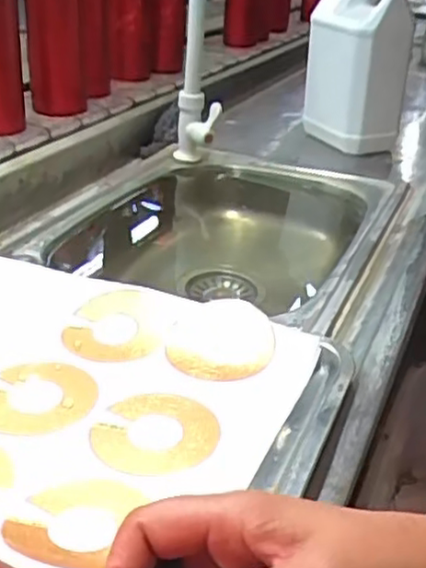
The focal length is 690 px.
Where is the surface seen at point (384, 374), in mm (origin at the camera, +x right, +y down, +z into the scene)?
(131, 69, 518)

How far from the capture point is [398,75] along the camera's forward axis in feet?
3.41

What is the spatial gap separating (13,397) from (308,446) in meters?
0.21

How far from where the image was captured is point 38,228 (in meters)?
0.74

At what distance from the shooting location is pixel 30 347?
0.54 metres

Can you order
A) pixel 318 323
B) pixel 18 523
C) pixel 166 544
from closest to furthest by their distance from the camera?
1. pixel 166 544
2. pixel 18 523
3. pixel 318 323

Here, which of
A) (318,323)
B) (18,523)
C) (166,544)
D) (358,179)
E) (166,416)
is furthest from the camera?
(358,179)

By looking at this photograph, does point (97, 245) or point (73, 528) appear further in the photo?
point (97, 245)

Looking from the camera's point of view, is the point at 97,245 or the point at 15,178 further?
the point at 97,245

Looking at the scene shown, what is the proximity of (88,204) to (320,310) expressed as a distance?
13.30 inches

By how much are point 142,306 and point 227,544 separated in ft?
1.09

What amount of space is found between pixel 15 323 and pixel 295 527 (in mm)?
380

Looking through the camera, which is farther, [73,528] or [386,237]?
[386,237]

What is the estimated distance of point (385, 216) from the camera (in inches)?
31.59

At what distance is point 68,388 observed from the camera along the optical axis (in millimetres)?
491

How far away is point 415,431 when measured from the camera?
4.257 ft

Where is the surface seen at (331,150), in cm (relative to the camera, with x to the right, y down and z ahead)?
(18.1, -20.2, 105.5)

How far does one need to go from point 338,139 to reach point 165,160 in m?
0.27

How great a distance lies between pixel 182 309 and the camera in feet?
1.82

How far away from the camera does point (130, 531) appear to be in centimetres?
25.5

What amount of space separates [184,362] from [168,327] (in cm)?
5.3

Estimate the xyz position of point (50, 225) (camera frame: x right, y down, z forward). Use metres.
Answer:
(-0.176, -0.063, 0.755)

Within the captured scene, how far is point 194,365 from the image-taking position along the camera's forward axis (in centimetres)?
50.2
